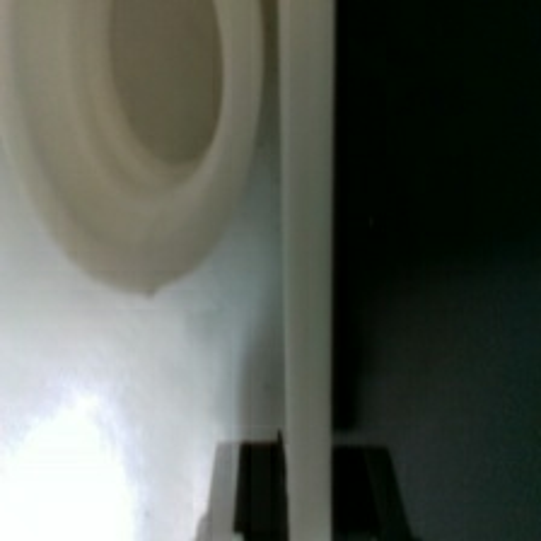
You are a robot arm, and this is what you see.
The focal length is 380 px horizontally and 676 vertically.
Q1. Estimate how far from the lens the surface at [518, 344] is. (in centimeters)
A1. about 9.8 cm

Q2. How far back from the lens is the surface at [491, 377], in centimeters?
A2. about 10.0 cm

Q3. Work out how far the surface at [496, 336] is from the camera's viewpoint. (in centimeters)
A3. about 9.8 cm

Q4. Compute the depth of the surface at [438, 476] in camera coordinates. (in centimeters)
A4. about 10.5 cm

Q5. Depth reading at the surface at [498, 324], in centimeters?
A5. about 9.7 cm

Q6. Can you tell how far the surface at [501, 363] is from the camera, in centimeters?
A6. about 9.9 cm

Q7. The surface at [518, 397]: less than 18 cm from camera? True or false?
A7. true

